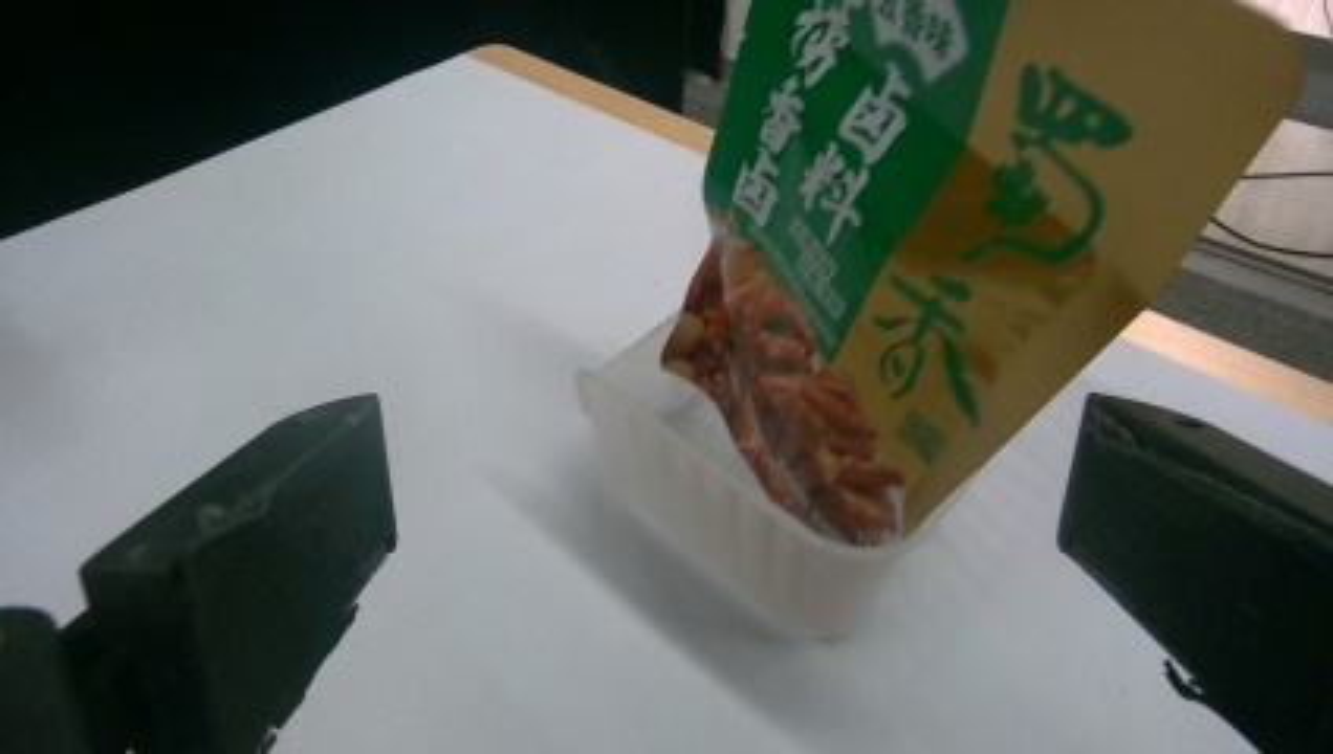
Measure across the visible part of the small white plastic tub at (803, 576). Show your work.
True size ≈ 13.1 cm
Edge pixels: (580, 383), (882, 576)
Apparent size = √((882 - 580)² + (576 - 383)²) = 358 px
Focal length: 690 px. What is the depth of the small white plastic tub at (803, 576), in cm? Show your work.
Depth = focal length · true size / apparent size = 690 · 13.1 / 358 = 25.2 cm
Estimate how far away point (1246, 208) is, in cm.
151.9
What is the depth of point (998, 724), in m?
0.25
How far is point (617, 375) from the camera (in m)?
0.30
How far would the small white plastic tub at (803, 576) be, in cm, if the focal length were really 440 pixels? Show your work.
Depth = focal length · true size / apparent size = 440 · 13.1 / 358 = 16.1 cm
